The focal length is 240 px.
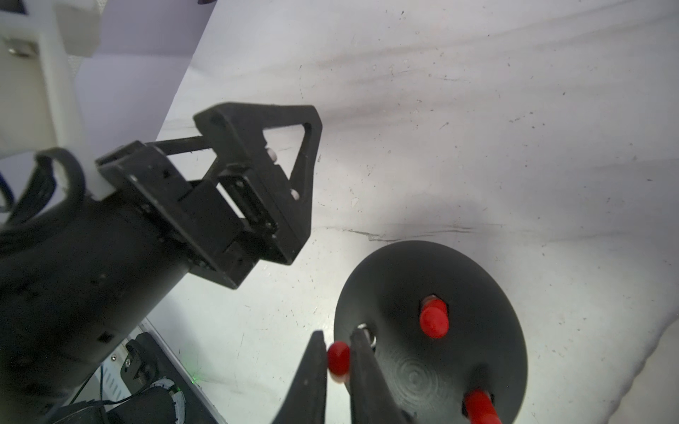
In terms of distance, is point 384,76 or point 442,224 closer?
point 442,224

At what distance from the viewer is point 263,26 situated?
33.6 centimetres

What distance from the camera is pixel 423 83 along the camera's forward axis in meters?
0.249

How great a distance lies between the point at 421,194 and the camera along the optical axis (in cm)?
23.8

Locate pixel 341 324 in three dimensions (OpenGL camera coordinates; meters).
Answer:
(0.004, -0.070, -0.154)

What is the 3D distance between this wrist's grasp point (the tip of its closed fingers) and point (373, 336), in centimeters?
4.1

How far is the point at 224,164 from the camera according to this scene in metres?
0.102

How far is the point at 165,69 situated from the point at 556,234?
0.563 meters

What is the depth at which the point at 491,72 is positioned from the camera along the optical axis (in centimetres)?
22.8

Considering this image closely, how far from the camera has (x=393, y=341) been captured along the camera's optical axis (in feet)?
0.399

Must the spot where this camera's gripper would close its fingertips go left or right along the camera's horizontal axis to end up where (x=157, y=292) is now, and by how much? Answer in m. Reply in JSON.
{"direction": "left", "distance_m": 0.079}

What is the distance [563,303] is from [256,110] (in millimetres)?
259

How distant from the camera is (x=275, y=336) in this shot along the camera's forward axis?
10.84 inches

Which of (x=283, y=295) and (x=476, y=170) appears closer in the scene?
(x=476, y=170)

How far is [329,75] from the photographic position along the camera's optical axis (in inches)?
11.41

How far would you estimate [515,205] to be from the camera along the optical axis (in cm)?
20.9

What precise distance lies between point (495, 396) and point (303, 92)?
311 millimetres

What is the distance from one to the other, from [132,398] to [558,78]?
0.538 meters

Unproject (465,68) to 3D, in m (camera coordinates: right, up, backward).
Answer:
(0.131, 0.130, -0.236)

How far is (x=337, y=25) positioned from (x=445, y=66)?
143 mm

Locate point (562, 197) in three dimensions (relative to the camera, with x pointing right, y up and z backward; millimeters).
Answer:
(191, 8, -198)

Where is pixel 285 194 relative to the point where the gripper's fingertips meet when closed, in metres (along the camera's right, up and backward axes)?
(-0.022, 0.056, -0.009)

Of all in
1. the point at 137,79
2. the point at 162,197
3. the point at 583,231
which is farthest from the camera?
the point at 137,79

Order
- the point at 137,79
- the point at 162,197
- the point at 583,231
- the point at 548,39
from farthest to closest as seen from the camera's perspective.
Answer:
the point at 137,79 > the point at 548,39 > the point at 583,231 > the point at 162,197

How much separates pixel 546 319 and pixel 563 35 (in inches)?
9.09

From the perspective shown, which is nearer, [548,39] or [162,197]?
[162,197]

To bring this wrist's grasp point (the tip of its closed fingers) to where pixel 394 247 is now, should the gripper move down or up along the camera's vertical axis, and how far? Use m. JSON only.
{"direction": "up", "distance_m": 0.026}
